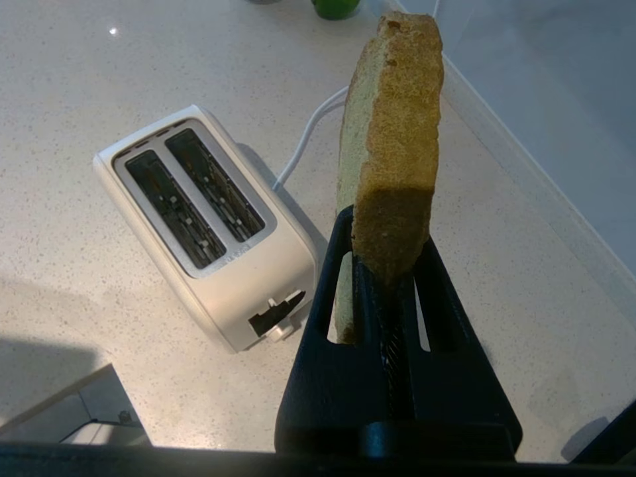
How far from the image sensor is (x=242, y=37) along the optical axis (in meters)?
0.680

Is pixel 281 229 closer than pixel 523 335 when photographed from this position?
Yes

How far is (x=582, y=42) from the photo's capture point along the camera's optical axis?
46.2 cm

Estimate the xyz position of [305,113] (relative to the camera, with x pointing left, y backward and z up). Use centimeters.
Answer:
(1.8, -64.0, 18.7)

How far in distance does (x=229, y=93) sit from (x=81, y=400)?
17.51 inches

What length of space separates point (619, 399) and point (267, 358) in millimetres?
453

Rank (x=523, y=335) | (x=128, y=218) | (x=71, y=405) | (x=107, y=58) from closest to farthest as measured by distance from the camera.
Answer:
(x=128, y=218)
(x=71, y=405)
(x=523, y=335)
(x=107, y=58)

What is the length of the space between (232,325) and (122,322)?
0.673 ft

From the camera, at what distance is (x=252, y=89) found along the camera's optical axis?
646 millimetres

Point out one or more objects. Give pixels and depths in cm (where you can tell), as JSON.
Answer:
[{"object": "bread", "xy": [391, 132]}, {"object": "white toaster", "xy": [203, 219], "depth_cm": 39.6}]

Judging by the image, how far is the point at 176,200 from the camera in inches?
15.76

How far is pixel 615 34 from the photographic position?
1.412 ft

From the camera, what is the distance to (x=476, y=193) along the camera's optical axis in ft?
2.030

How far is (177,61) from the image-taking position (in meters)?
0.650

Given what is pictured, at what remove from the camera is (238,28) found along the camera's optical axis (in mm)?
686

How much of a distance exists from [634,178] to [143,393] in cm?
61.9

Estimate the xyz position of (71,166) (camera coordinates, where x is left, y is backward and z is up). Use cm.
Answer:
(32.2, -57.2, 9.5)

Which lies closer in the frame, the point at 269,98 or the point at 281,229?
the point at 281,229
